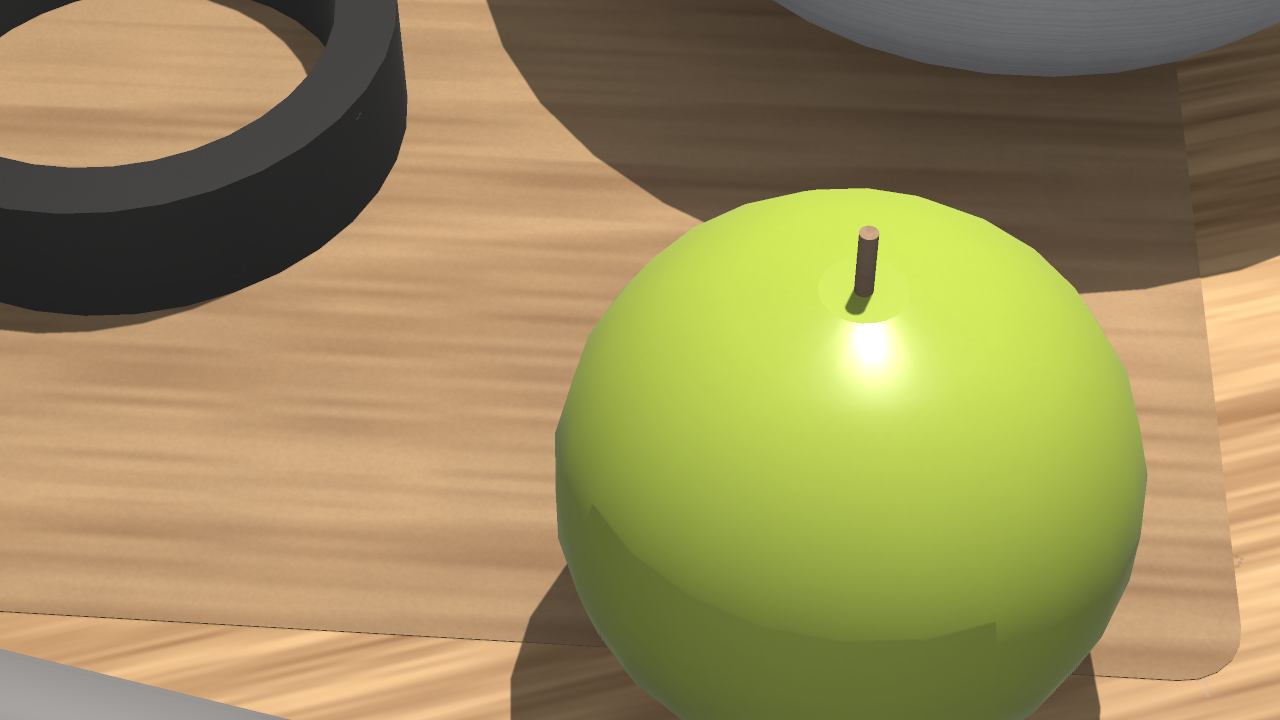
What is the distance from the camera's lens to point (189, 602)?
1.176ft

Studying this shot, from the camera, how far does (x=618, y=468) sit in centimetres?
30.1

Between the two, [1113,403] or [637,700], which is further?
[637,700]

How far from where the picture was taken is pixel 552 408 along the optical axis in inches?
15.12

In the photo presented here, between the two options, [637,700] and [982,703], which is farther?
[637,700]

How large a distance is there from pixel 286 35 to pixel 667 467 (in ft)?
0.600

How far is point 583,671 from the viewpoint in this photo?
35.0 centimetres

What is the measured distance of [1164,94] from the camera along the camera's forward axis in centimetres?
43.4

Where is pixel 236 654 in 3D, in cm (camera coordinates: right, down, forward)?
(-6.0, 4.4, 35.2)

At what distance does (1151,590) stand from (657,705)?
0.078 metres

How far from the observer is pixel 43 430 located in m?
0.382

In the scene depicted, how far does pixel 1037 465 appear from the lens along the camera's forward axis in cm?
29.3

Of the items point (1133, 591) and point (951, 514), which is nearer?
point (951, 514)

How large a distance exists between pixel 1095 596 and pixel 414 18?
0.662 feet

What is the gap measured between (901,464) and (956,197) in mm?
138

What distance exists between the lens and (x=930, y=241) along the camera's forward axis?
0.307 meters

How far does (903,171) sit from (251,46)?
12.5 cm

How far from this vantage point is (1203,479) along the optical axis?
14.70 inches

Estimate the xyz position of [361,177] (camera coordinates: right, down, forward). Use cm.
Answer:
(-4.8, -3.2, 41.0)

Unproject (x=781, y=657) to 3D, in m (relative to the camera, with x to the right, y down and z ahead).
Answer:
(0.018, 0.037, 0.294)

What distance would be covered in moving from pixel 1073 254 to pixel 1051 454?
11.9 centimetres
